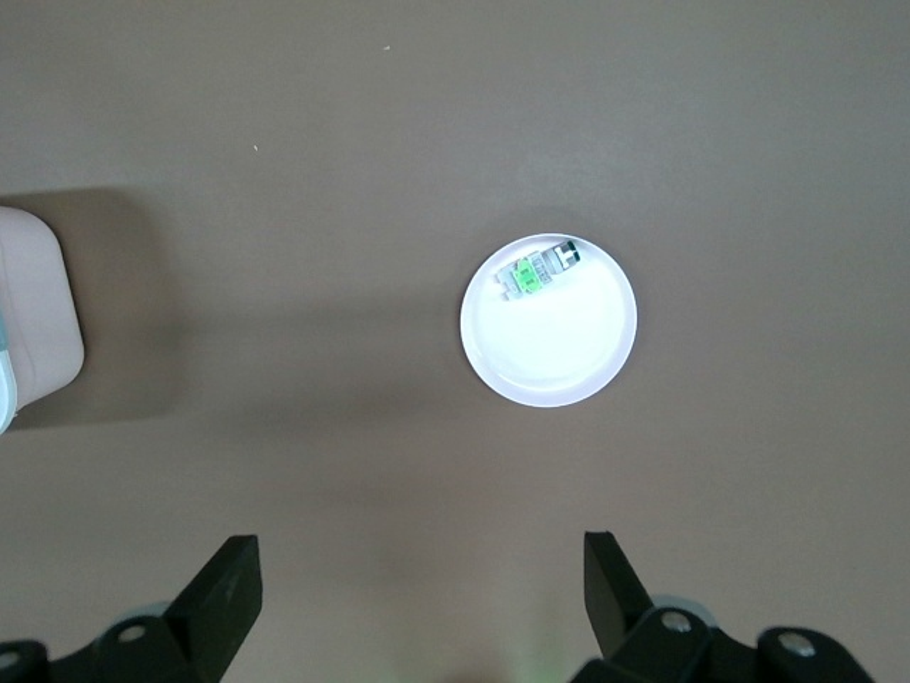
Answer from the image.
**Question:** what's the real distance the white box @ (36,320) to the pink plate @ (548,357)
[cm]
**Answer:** About 51.2 cm

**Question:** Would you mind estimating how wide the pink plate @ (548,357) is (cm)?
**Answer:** About 18.6 cm

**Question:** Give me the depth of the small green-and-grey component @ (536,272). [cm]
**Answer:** About 55.4 cm

